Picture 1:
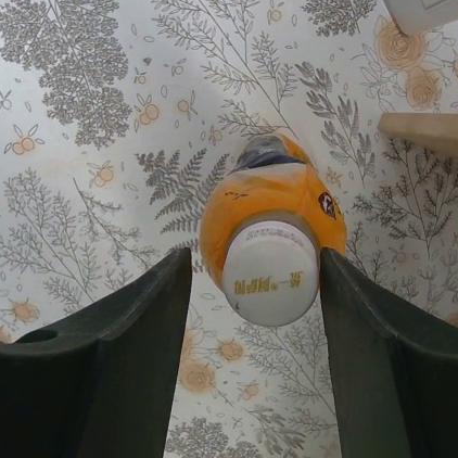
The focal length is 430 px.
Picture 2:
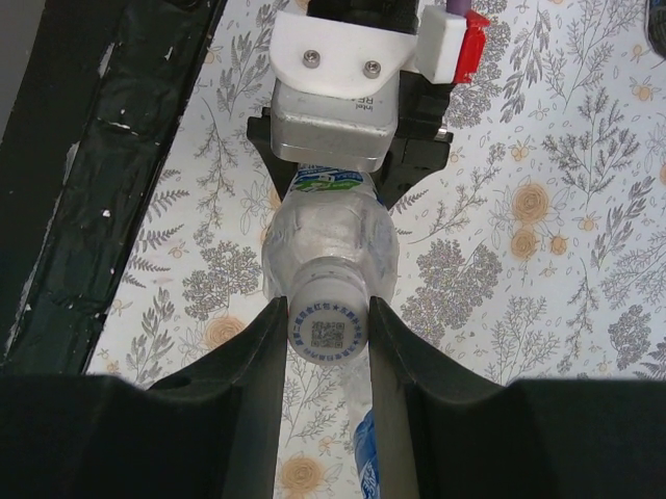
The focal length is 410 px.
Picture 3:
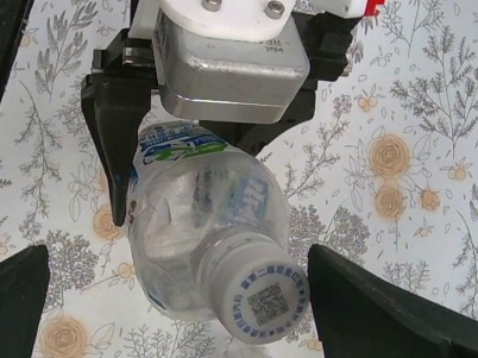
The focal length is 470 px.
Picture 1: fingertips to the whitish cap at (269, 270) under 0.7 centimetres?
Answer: Nope.
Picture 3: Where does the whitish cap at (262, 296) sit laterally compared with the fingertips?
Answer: Right: 2.5 centimetres.
